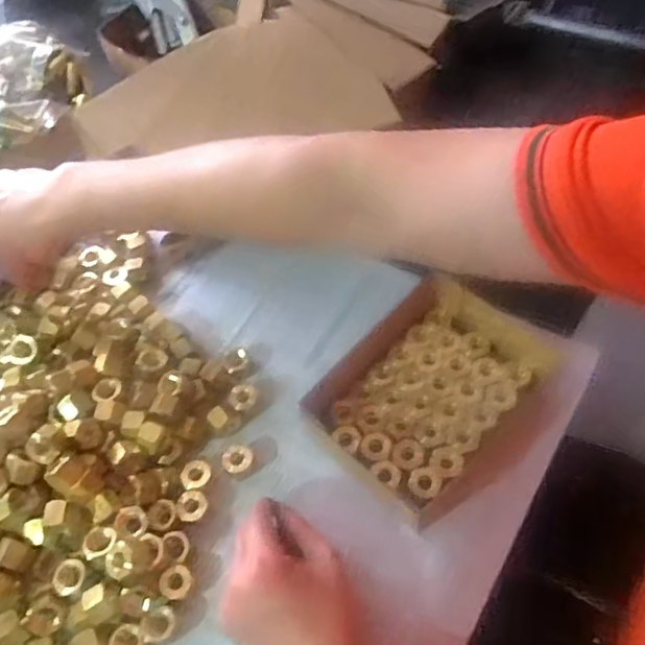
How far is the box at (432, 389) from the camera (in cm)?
47.2
